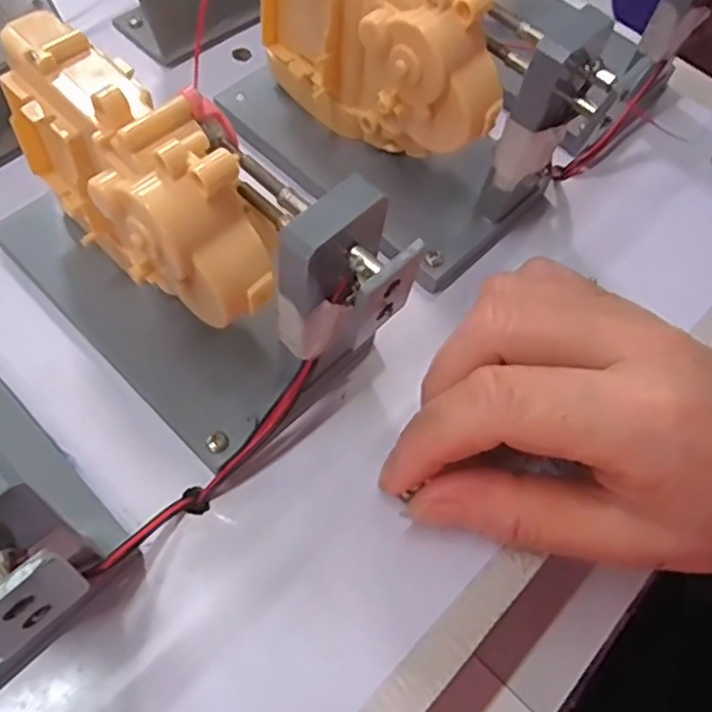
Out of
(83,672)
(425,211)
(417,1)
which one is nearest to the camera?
(83,672)

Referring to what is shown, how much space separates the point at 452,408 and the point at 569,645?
13.3 centimetres

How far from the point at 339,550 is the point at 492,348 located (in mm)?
74

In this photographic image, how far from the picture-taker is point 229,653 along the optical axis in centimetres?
19.3

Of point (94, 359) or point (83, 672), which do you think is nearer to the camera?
point (83, 672)

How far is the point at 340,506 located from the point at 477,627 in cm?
5.1

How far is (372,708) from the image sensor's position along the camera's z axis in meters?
0.190

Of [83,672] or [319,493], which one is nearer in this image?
[83,672]

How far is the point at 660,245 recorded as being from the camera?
0.902 feet

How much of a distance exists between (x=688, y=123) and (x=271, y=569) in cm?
25.8

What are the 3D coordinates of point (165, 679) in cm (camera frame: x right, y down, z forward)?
(-5.1, 8.6, 18.8)

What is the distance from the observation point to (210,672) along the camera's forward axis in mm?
190

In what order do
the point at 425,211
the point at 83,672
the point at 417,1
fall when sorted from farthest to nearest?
the point at 425,211 → the point at 417,1 → the point at 83,672

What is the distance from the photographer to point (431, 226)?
25.7cm

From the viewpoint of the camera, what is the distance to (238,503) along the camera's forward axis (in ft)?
0.687

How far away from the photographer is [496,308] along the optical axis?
19.4 centimetres

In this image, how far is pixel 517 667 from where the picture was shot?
0.866 ft

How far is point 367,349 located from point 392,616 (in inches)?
3.32

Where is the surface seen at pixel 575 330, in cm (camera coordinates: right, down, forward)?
(5.9, -0.7, 19.1)

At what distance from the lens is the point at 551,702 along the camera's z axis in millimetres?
259

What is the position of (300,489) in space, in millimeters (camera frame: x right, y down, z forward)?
(-17, 40, 213)

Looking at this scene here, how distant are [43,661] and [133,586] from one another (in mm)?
28

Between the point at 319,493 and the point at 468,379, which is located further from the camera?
the point at 319,493
